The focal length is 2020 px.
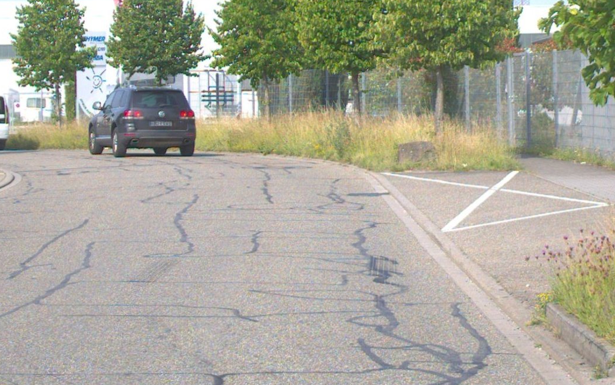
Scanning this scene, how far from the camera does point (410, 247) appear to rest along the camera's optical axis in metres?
20.9

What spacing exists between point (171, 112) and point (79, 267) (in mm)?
28874

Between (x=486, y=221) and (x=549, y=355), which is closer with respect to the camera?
(x=549, y=355)

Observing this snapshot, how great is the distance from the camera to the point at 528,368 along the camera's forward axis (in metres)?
11.9

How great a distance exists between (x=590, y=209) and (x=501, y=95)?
21.3 m

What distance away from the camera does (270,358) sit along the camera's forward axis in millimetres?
12255

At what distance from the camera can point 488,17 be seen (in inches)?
1452

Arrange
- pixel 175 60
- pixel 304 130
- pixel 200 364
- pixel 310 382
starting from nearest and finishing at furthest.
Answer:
pixel 310 382, pixel 200 364, pixel 304 130, pixel 175 60

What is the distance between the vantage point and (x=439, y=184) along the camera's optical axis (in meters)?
31.6

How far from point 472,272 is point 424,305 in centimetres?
288

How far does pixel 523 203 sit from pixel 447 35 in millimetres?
11635

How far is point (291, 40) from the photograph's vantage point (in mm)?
52289

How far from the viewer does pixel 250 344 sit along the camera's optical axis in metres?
13.0

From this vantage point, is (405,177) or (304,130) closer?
(405,177)

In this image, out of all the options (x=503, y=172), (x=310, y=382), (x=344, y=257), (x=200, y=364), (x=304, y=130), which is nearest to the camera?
(x=310, y=382)

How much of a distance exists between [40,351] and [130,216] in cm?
1302

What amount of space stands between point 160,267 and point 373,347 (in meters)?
5.90

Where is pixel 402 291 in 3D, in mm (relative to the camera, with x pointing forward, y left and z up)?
(16477, -776, -801)

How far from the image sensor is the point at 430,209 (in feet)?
85.8

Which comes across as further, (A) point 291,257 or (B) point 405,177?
(B) point 405,177

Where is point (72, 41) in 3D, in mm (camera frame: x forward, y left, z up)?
(65944, 7675, 4890)

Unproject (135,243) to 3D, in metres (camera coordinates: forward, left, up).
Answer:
(21.32, 1.82, -0.54)

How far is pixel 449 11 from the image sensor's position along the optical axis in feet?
121
